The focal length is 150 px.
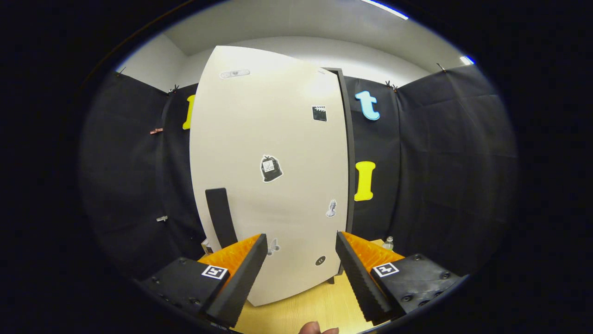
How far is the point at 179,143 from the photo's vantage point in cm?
68.8

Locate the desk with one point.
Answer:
(319,309)

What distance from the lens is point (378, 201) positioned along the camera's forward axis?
780 millimetres

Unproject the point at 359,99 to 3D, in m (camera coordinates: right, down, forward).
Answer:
(0.334, -0.475, 0.716)

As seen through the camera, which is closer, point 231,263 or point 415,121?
point 231,263

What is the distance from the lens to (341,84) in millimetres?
295

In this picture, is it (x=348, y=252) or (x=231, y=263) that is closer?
(x=231, y=263)

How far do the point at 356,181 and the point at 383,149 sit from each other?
0.264m

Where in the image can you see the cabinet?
(345, 153)

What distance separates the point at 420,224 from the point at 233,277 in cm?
98.2

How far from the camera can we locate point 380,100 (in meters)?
0.721

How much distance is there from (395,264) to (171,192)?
3.437 feet

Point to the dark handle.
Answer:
(220, 217)

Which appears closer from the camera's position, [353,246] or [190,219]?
[353,246]

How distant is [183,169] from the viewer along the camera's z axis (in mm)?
702

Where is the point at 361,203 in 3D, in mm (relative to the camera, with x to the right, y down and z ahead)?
(337, 192, 778)

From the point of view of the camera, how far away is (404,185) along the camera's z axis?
0.747 meters

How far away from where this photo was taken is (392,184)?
77.1 centimetres

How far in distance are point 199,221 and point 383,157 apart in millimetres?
1157

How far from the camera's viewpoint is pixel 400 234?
740 millimetres
